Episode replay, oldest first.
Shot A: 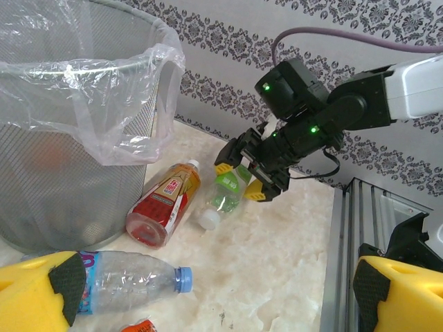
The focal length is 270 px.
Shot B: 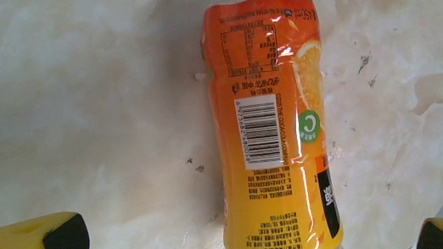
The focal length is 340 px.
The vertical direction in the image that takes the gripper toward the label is up.
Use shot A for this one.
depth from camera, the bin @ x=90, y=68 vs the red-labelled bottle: closer
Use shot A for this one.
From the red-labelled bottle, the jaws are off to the right as seen in the photo.
